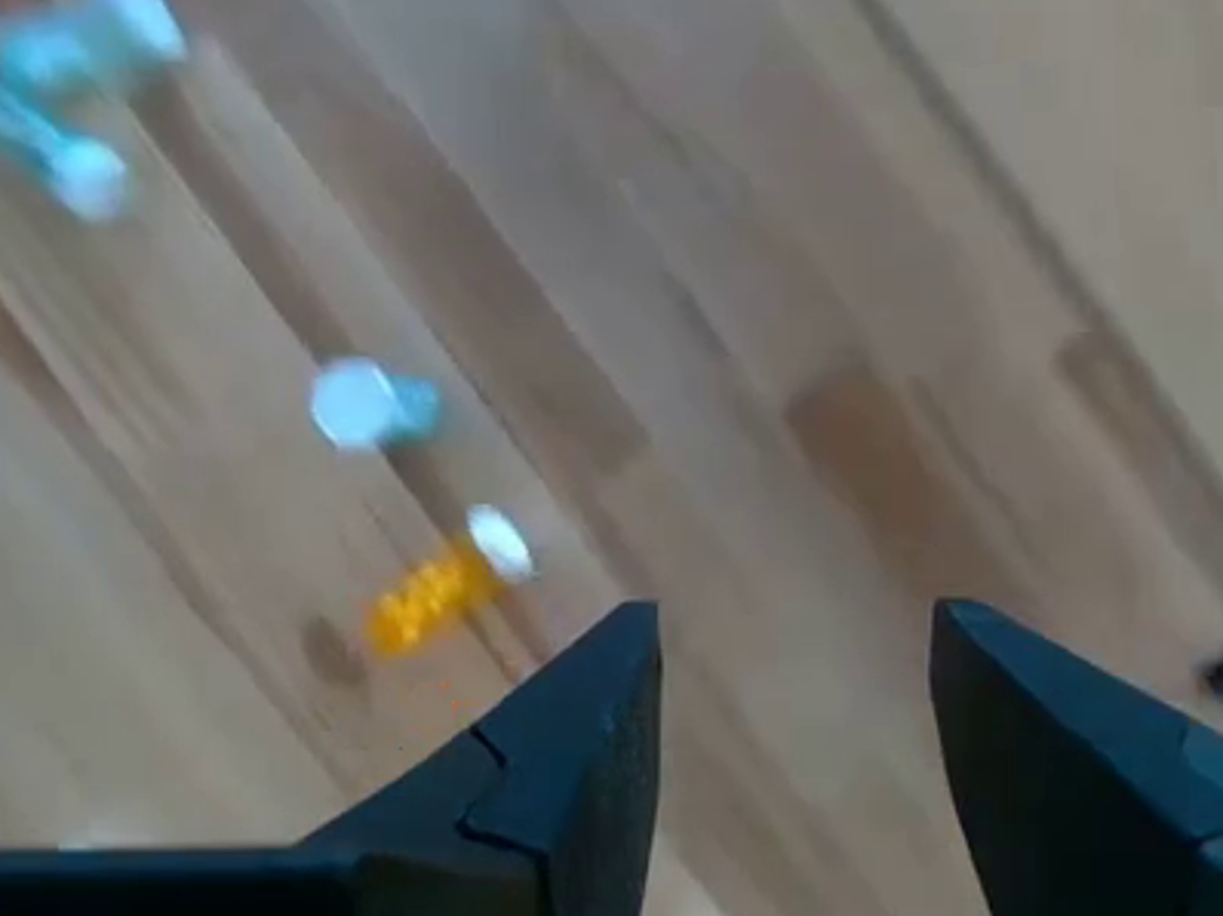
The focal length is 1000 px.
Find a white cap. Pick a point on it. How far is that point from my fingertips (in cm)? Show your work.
Where the fingertips would meet: at (813, 638), depth ≈ 10.9 cm
White cap: at (496, 539), depth ≈ 38.0 cm
Ahead = object depth − fingertip depth = 38.0 − 10.9 = 27.1 cm
Right of the fingertips ≈ -9.4 cm
Down from the fingertips ≈ 0.9 cm
Total distance = √(ahead² + right² + down²) = √(27.1² + (-9.4)² + 0.9²) = 28.7 cm
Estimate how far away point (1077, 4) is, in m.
0.220
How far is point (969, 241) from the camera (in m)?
0.370
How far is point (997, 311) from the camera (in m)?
0.370
